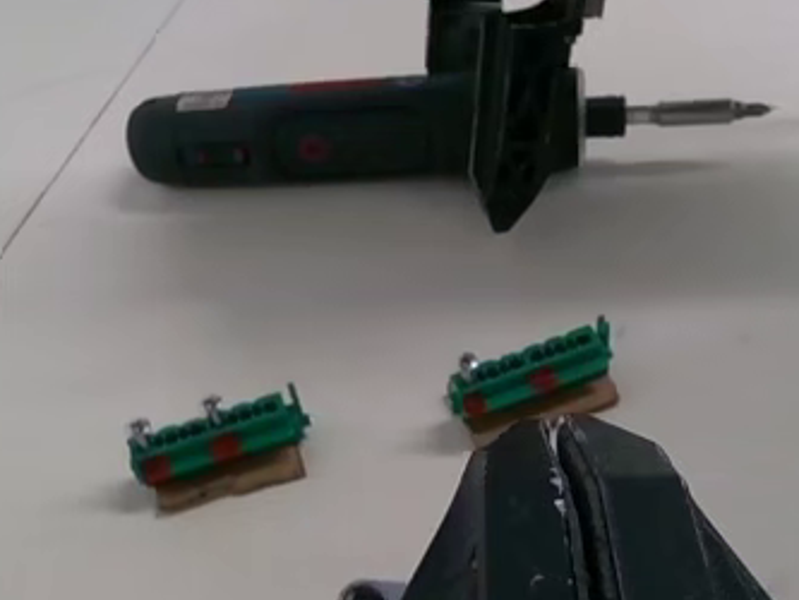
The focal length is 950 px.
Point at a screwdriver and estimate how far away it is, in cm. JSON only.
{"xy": [353, 128], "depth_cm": 32.9}
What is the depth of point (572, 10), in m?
0.27
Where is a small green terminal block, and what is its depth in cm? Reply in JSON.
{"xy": [572, 361], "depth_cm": 25.9}
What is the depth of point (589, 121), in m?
0.33
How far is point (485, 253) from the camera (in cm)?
31.3
